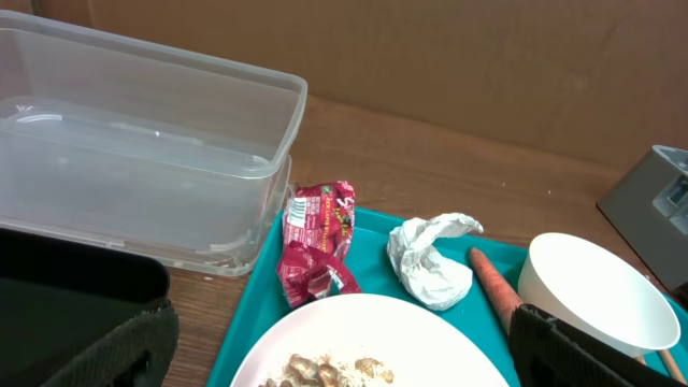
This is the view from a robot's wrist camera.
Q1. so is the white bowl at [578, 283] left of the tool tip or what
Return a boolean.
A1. false

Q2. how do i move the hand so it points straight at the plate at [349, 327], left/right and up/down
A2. 0 cm right, 12 cm down

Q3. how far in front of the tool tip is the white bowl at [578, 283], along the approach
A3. approx. 18 cm

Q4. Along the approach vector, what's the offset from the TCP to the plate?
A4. approx. 11 cm

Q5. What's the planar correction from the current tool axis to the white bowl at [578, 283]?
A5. 22 cm right, 14 cm down

